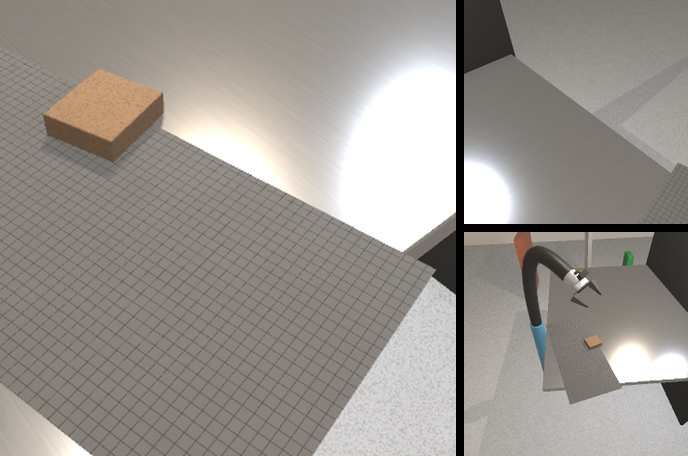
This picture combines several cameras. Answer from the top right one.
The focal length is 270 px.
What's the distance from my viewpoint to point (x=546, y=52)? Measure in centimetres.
Its depth is about 234.8 cm.
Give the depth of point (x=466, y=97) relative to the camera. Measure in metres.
The camera is 0.704 m from point (x=466, y=97).
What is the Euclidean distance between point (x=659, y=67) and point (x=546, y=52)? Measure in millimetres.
Around 937 mm.
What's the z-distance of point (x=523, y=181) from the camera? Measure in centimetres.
It's about 48.9 cm away.
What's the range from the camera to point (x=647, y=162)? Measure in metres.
Estimated at 0.493 m.
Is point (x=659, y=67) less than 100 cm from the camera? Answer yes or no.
No
